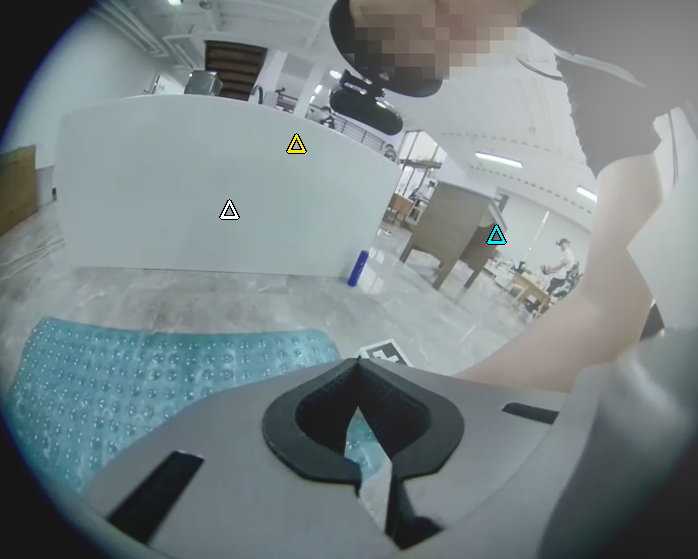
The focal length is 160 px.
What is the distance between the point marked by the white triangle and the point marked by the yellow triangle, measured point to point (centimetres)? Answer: The straight-line distance between the point marked by the white triangle and the point marked by the yellow triangle is 28.3 cm.
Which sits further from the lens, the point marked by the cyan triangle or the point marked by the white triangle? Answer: For the point marked by the white triangle versus the point marked by the cyan triangle, the deeper object is the point marked by the cyan triangle.
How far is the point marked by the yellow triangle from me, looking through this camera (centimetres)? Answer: The point marked by the yellow triangle has a depth from the camera of 38.8 cm.
